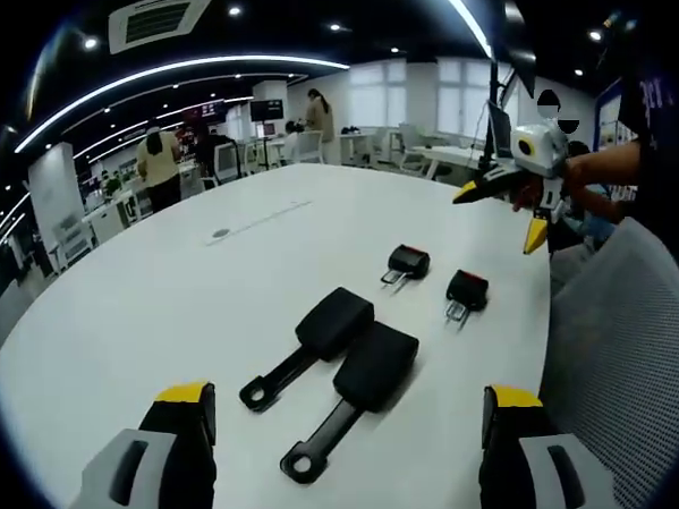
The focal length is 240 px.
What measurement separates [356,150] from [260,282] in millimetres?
4289

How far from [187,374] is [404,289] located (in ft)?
0.917

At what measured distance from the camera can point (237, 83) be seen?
4639 millimetres

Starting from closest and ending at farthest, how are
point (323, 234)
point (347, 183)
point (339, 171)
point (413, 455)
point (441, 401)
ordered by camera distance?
point (413, 455)
point (441, 401)
point (323, 234)
point (347, 183)
point (339, 171)

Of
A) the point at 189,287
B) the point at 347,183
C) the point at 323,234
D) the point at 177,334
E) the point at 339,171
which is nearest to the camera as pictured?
the point at 177,334

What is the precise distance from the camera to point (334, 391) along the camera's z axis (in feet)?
0.616

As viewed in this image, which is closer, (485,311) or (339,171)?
(485,311)

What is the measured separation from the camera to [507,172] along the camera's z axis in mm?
251

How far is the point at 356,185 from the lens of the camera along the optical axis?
0.696 metres

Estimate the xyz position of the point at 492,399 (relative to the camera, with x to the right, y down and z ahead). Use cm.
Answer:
(6.6, 6.1, 7.3)

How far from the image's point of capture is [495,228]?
44.5cm

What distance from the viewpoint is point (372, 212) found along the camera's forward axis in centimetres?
51.3

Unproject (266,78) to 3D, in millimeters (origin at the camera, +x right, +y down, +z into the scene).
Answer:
(-1883, -4603, 4800)

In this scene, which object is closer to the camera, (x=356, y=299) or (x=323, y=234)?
(x=356, y=299)

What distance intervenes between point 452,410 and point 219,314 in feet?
0.928

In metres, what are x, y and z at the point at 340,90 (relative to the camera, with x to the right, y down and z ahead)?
(0.011, -3.796, 4.583)

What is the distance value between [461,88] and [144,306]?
4930 millimetres

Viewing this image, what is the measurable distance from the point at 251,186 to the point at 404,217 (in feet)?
1.819

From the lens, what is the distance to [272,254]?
0.385m

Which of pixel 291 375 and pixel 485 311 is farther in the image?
pixel 485 311

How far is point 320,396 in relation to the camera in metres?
0.185

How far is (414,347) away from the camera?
0.636 ft

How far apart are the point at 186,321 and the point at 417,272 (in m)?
0.319
